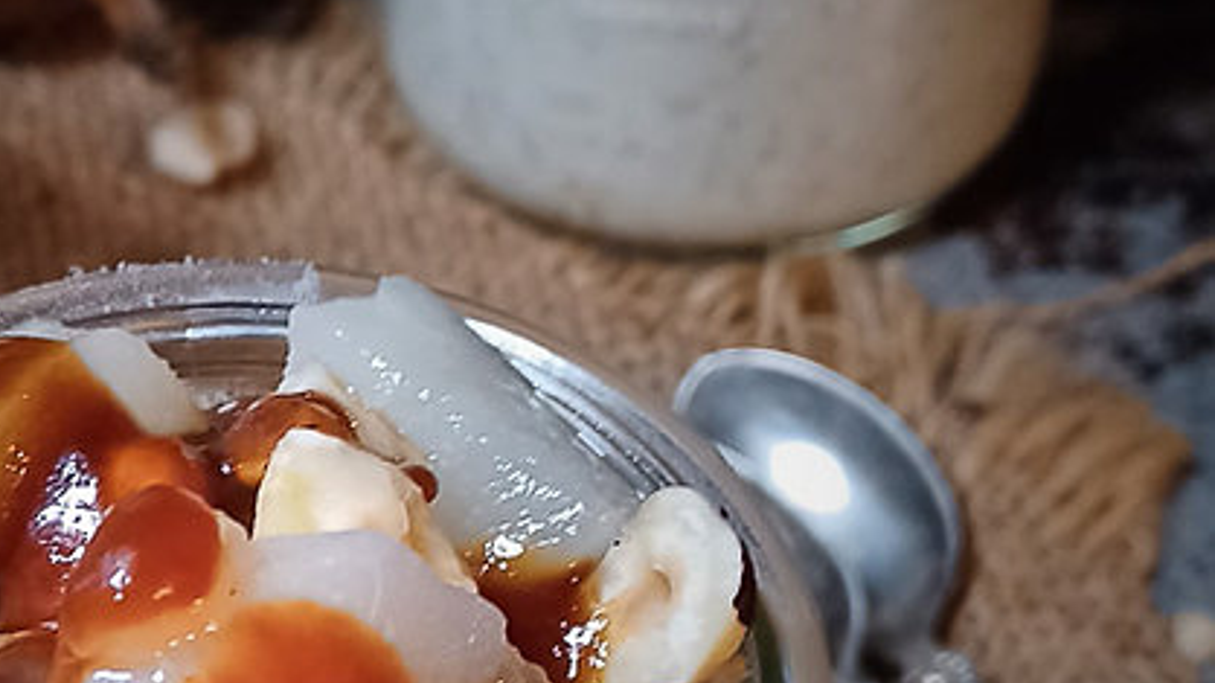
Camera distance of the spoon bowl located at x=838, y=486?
about 0.375 m
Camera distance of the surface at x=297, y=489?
about 0.268 m
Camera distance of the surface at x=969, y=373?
about 0.397 m
